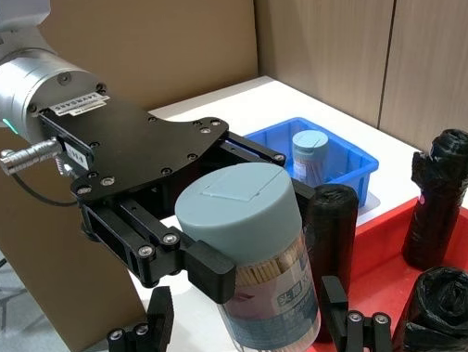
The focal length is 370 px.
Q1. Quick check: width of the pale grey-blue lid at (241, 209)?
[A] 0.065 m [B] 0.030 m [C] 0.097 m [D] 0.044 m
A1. D

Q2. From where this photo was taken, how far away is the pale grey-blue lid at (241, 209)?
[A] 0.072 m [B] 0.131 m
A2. B

